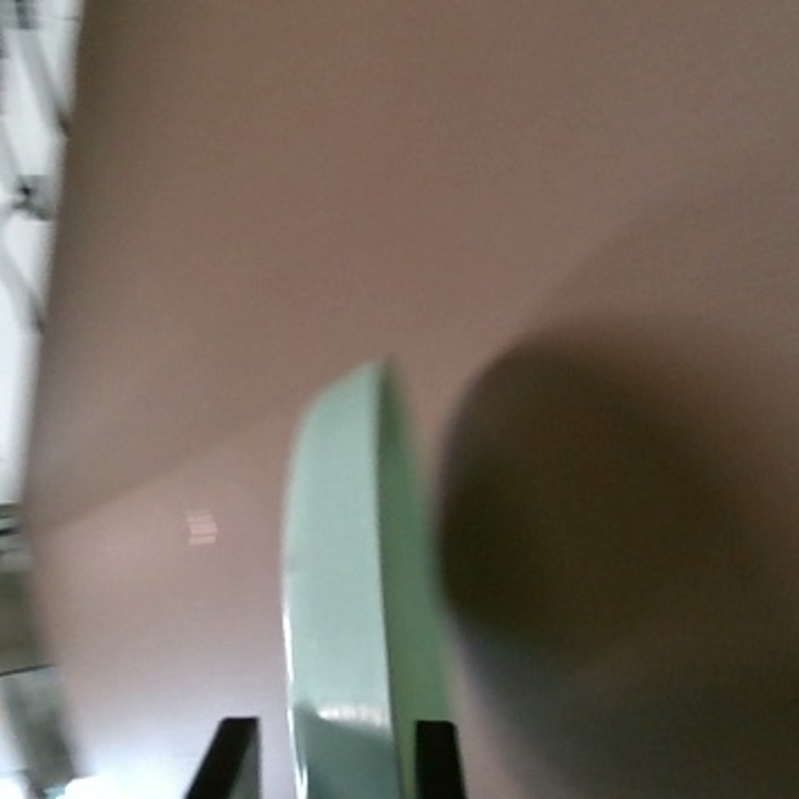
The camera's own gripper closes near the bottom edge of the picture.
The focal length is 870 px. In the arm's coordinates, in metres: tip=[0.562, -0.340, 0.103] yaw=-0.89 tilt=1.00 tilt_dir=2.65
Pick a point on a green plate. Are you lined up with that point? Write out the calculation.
Green plate: pixel (357, 656)
Spot straight below the gripper: (345, 764)
Offset right in the image ≈ -0.010 m
Offset up in the image ≈ 0.015 m
Image right, in the arm's axes = (cos(yaw), sin(yaw)) = (cos(-0.89), sin(-0.89)) = (0.629, -0.777)
Image up, in the arm's axes = (-sin(yaw), cos(yaw)) = (0.777, 0.629)
Move = offset right * image right + offset up * image up = -0.010 * (0.629, -0.777) + 0.015 * (0.777, 0.629) = (0.005, 0.017) m
New position = tip + move = (0.562, -0.340) + (0.005, 0.017) = (0.567, -0.323) m
Length of the move = sqrt(0.005^2 + 0.017^2) = 0.018 m
Lined up (within 0.02 m)? 0.018 < 0.02, so yes
